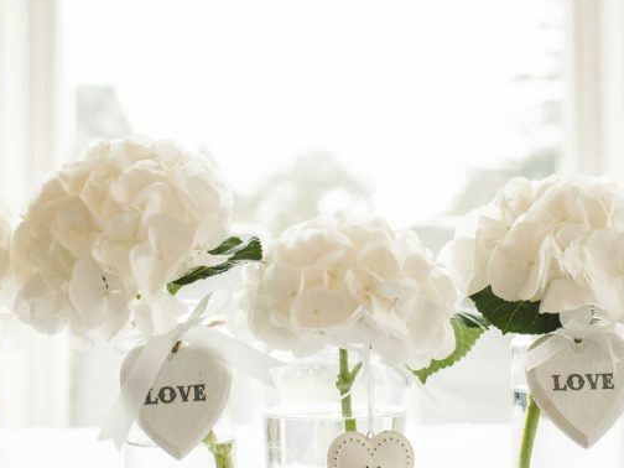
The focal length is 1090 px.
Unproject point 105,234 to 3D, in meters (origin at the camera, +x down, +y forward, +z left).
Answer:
(0.00, 0.83, 0.16)

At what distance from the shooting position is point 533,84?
3.60 meters

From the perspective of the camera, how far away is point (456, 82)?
3.62m

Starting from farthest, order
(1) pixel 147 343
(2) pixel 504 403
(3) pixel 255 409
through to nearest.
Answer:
(2) pixel 504 403
(3) pixel 255 409
(1) pixel 147 343

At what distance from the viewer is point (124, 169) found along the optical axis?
0.86 metres

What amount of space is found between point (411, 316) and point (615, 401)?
0.61ft

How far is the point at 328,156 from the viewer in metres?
3.62

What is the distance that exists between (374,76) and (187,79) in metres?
0.63

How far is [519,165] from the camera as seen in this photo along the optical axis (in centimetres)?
358

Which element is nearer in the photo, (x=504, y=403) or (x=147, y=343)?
(x=147, y=343)

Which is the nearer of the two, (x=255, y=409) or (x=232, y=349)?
(x=232, y=349)

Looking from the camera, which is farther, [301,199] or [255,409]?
[301,199]

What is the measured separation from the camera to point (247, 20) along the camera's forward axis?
3678 millimetres

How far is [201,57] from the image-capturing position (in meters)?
3.67

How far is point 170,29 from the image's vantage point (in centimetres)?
367

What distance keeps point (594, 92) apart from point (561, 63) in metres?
0.15

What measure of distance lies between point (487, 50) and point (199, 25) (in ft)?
3.17

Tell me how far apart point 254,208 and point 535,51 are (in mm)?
1073

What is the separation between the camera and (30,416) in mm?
3501

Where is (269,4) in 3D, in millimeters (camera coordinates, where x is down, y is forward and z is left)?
(-774, 3681, 143)

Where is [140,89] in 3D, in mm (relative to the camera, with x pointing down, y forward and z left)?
(-481, 3651, 571)

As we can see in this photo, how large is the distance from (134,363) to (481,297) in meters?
0.29

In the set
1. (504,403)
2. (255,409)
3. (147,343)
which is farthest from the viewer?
(504,403)
